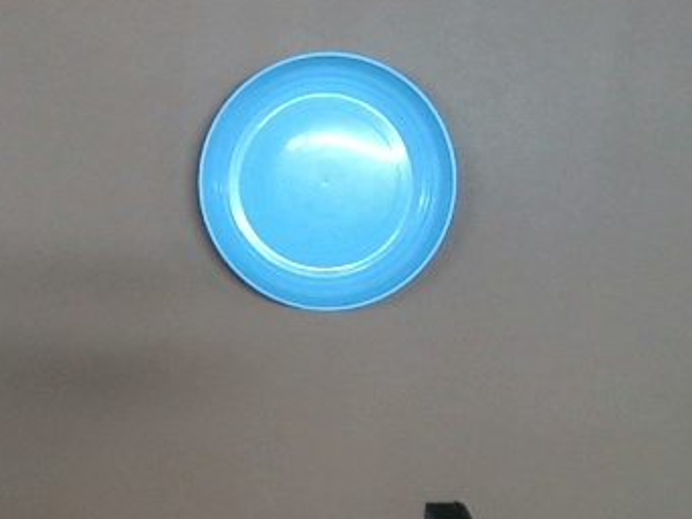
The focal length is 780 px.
Find the distance between the blue plate at (327, 162) and the camera.
a: 27.0 cm
b: 17.9 cm
c: 40.6 cm
d: 61.3 cm

d: 61.3 cm

Could you tell me the width of the blue plate at (327, 162)?
a: 36.7 cm
b: 19.6 cm
c: 10.5 cm

b: 19.6 cm

